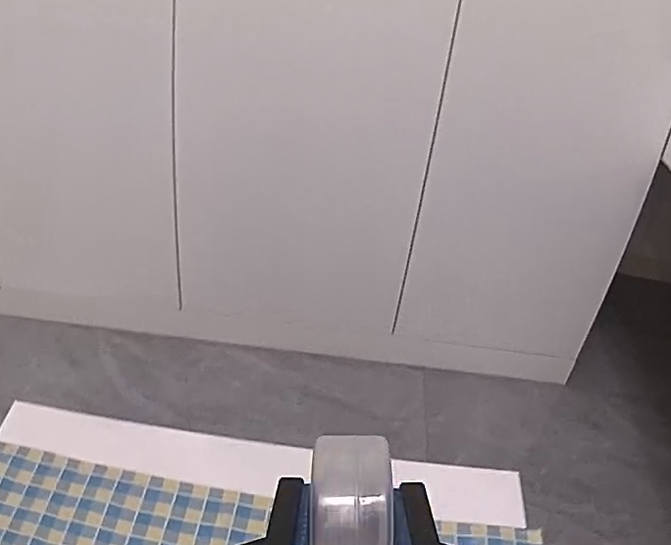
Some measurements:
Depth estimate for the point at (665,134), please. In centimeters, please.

100.9

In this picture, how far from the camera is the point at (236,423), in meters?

1.182

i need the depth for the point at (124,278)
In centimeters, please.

128.3

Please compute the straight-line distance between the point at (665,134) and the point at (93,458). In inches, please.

42.4

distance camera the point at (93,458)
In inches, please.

21.5

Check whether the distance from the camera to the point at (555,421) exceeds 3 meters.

No.

